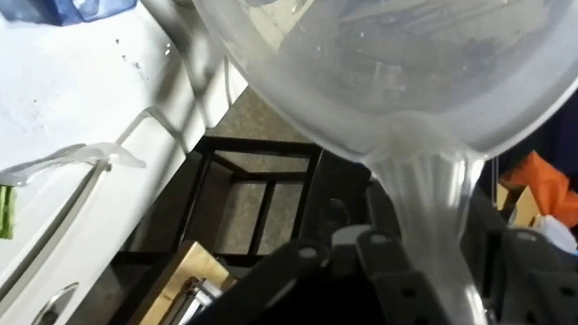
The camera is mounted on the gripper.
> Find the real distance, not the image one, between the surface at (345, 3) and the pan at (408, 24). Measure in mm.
24
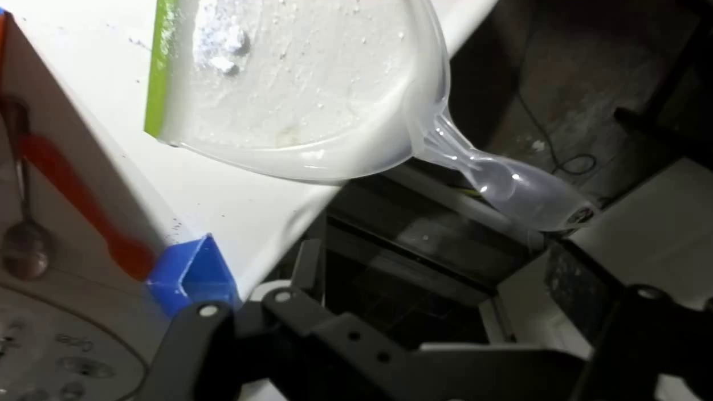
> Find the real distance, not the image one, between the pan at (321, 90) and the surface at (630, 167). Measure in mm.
1528
